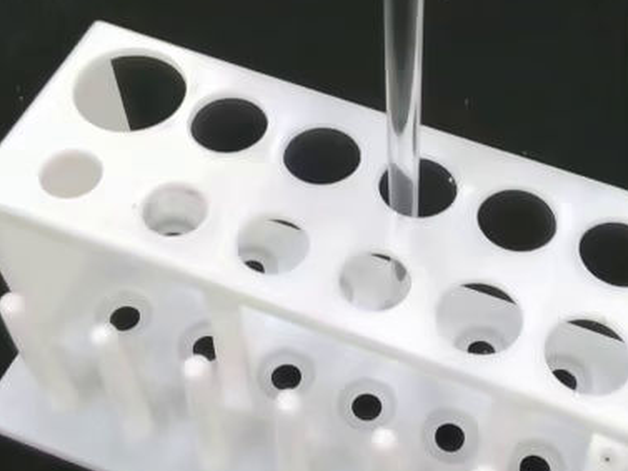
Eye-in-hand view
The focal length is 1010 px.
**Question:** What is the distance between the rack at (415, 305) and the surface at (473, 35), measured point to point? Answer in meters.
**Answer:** roughly 0.201m

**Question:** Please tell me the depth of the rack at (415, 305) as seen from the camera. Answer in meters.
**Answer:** Depth: 0.255m.

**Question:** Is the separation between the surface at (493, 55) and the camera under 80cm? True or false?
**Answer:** True

